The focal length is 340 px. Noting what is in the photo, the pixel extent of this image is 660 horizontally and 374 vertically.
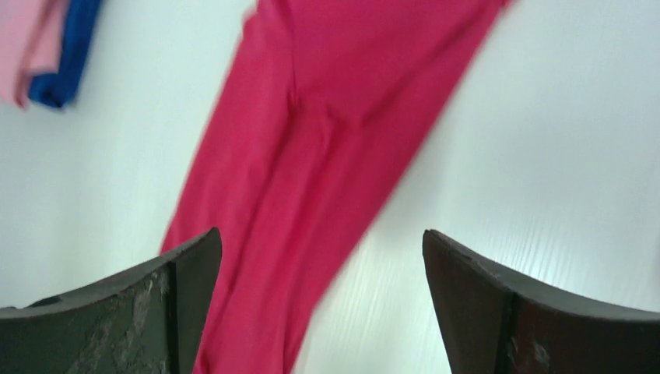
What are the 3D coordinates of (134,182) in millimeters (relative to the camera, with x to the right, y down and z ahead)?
(-234, -8, 398)

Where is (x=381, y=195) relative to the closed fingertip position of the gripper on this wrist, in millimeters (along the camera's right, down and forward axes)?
(50, -14, 152)

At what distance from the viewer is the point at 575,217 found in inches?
10.04

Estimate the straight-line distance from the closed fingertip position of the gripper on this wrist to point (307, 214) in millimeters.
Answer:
171

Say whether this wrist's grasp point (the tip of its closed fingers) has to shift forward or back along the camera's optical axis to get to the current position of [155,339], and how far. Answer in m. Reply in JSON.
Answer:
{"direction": "back", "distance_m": 0.058}

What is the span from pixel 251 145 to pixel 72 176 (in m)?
0.271

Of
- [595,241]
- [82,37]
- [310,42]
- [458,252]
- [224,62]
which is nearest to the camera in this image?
[458,252]

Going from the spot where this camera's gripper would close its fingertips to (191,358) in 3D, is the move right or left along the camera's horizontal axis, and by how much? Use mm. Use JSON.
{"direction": "left", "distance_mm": 45}

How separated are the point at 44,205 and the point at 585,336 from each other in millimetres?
583

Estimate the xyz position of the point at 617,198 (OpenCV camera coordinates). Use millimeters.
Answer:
(213, 7, 247)

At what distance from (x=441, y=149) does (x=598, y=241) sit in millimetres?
135

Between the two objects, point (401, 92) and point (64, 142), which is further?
point (64, 142)

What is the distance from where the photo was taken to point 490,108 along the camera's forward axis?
27.5 cm

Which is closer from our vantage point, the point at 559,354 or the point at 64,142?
the point at 559,354

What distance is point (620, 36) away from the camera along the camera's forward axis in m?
0.248

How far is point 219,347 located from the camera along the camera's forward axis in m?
0.340

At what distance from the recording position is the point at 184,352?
0.109m

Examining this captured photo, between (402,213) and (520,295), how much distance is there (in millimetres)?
219

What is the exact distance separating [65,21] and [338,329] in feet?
1.547

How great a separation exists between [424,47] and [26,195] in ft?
1.805

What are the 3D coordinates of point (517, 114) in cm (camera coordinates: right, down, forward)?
(15.1, -6.0, 26.9)

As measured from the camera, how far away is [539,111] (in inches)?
10.39

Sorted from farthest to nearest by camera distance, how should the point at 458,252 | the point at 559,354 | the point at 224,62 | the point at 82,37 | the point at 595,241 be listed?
the point at 82,37
the point at 224,62
the point at 595,241
the point at 458,252
the point at 559,354

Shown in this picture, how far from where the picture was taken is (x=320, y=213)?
0.312 m

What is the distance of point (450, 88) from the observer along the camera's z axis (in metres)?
0.283

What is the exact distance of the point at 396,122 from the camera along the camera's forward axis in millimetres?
296
